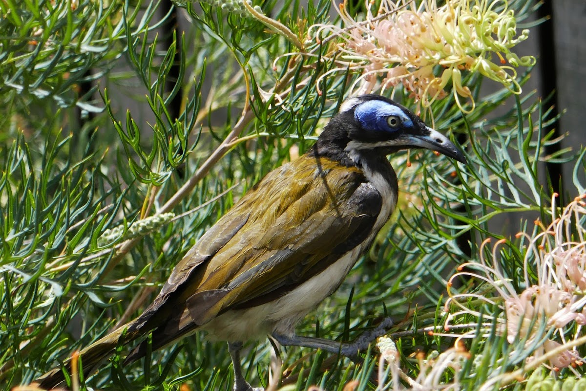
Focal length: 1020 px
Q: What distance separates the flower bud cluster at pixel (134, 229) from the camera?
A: 0.491 meters
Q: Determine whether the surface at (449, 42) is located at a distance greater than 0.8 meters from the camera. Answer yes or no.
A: no
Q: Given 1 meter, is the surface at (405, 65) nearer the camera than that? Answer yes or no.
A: yes
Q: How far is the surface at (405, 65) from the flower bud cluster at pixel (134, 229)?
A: 0.155 meters
